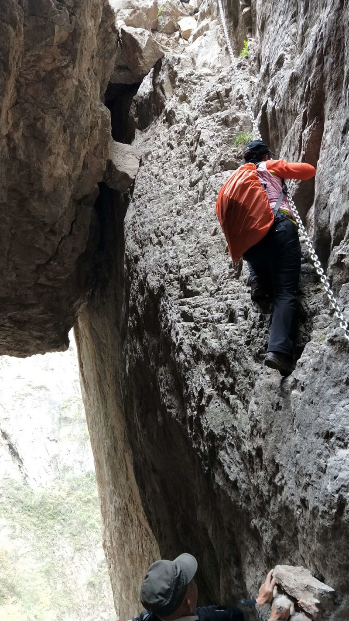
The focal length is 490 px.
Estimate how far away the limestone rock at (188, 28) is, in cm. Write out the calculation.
Opposite edges: (194, 18), (182, 37)
True size ≈ 33.2 cm
Apparent size = √((194 − 182)² + (37 − 18)²) = 22 px
Depth = focal length × true size ÷ apparent size = 490 × 33.2 ÷ 22 = 739.5 cm
